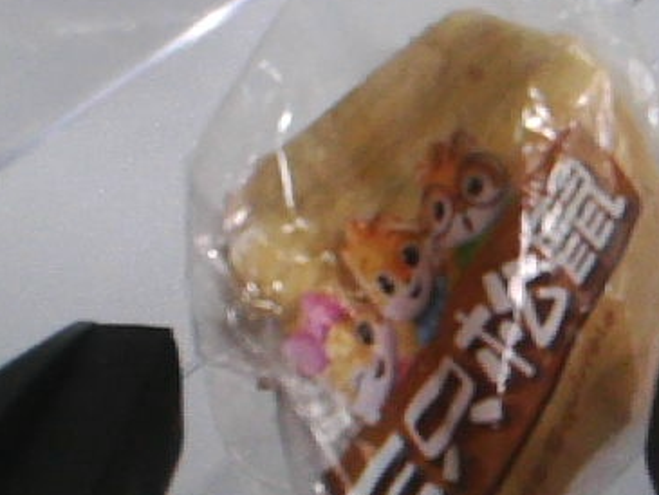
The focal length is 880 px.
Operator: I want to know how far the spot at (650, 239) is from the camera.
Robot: 12.1 centimetres.
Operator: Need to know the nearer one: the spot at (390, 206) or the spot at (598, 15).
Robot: The spot at (390, 206).
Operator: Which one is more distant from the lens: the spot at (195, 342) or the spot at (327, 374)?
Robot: The spot at (195, 342).
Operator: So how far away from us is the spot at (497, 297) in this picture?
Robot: 11.0 centimetres.
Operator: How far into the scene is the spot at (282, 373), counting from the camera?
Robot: 11.5 centimetres.
